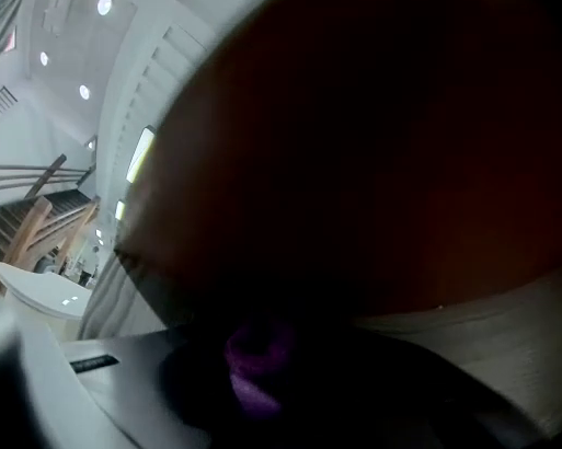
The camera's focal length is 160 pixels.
Depth-wise, pixel (121, 191) exceeds pixel (163, 96) by 1.21 metres.
Relative to the camera, pixel (137, 107) sits at a depth of 1.26 metres.
Looking at pixel (145, 113) and pixel (136, 135), the one further back is pixel (136, 135).
The straight-line distance between pixel (163, 96) and pixel (137, 107) is 0.43 metres.
Straight-line distance, pixel (121, 191) to pixel (136, 135): 1.65 metres.
